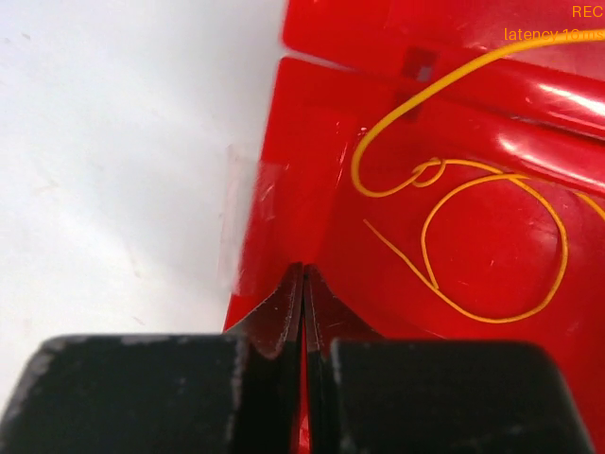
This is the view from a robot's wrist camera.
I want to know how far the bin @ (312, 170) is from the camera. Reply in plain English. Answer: Its depth is about 173 mm.
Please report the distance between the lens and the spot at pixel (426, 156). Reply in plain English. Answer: The depth is 166 mm.
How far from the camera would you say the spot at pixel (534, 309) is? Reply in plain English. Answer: About 172 mm from the camera.
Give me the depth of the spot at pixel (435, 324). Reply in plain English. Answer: Somewhere near 188 mm.
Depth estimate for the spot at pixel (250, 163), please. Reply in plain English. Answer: The spot at pixel (250, 163) sits about 193 mm away.
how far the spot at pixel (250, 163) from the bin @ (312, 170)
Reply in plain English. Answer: 38 mm or so.
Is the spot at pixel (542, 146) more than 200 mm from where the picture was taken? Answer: no
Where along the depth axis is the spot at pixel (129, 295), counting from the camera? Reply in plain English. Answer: I'd estimate 258 mm.
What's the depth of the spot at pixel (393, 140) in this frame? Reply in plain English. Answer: Approximately 167 mm.
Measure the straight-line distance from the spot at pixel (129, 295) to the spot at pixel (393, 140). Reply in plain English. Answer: roughly 207 mm
